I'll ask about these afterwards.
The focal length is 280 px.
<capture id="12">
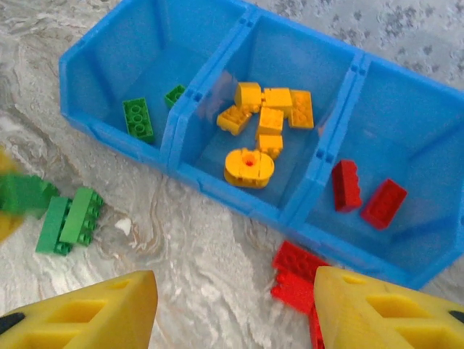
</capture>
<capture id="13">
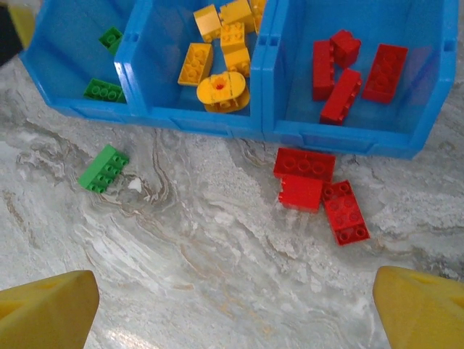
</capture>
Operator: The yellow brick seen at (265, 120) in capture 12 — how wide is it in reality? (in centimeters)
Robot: About 3.5cm.
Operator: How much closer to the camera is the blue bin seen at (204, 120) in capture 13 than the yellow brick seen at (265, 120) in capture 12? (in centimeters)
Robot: 6.3cm.
